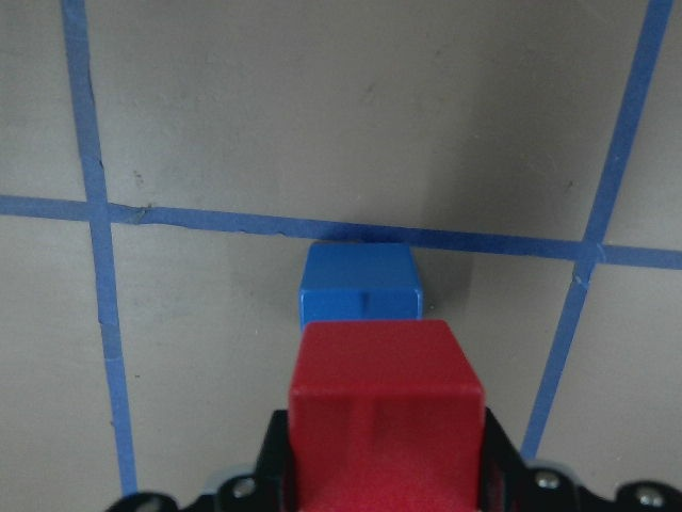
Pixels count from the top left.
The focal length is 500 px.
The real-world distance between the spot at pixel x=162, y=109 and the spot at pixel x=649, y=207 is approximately 224 millimeters.
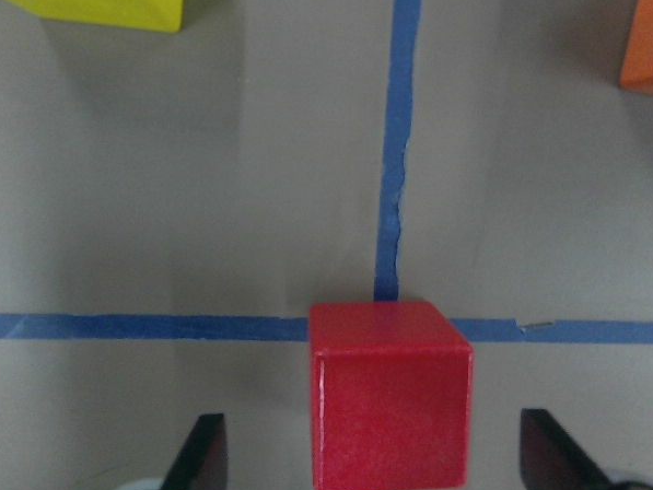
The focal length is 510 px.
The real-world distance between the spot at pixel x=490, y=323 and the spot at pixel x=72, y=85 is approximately 179 millimeters.
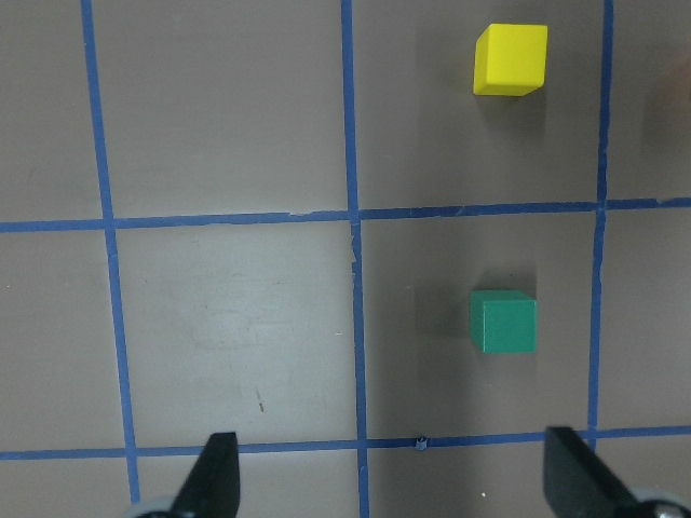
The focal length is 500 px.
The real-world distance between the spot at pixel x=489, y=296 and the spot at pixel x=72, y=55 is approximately 449 millimeters.
